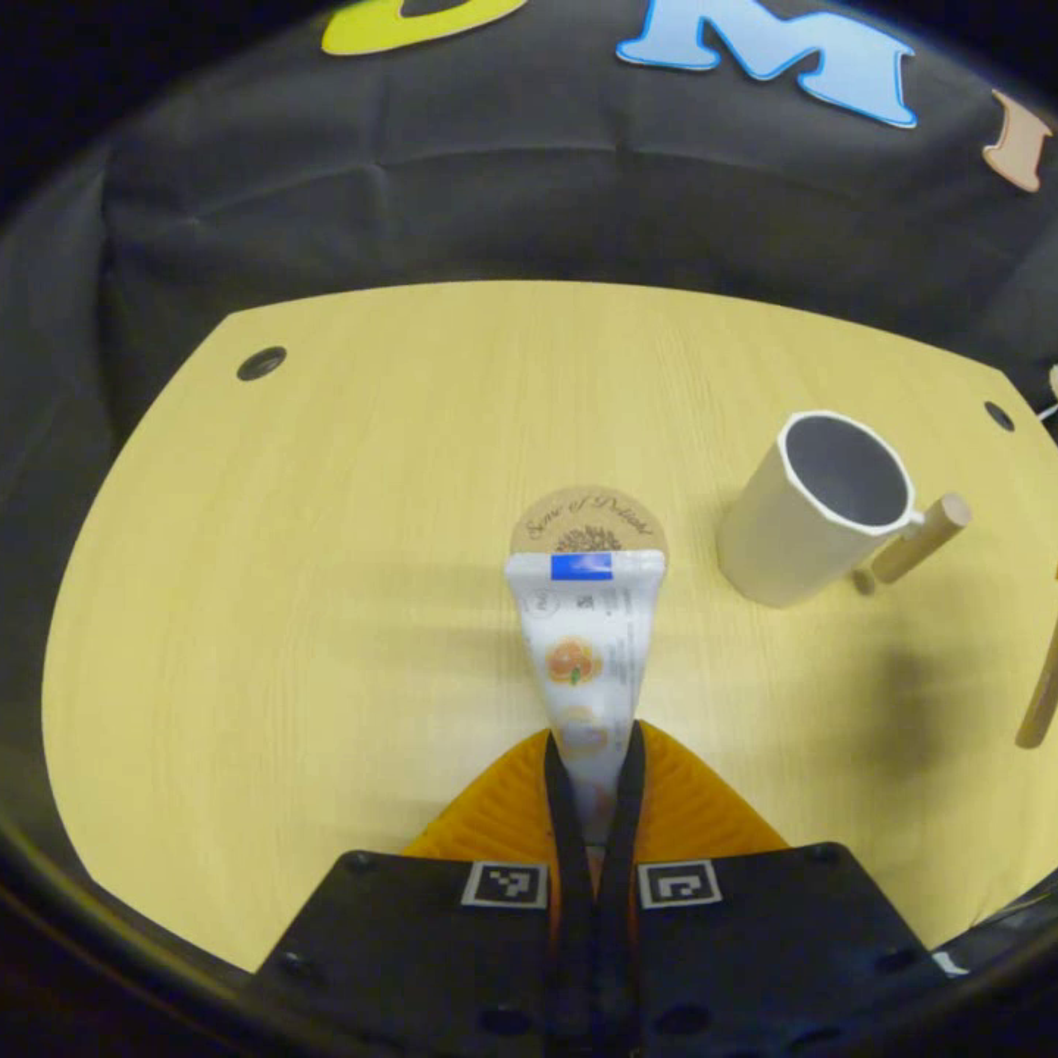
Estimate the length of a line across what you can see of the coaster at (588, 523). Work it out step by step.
Actual size ≈ 9.2 cm
Opposite edges: (519, 521), (653, 516)
Apparent size = √((653 - 519)² + (521 - 516)²) = 134 px
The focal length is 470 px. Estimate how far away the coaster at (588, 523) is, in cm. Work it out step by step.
Depth = focal length × actual size / apparent size = 470 × 9.2 / 134 = 32.3 cm
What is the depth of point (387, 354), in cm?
41.8
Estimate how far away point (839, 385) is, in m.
0.453
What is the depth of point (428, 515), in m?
0.312
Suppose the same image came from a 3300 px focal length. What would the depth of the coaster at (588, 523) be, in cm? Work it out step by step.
Depth = focal length × actual size / apparent size = 3300 × 9.2 / 134 = 226.6 cm
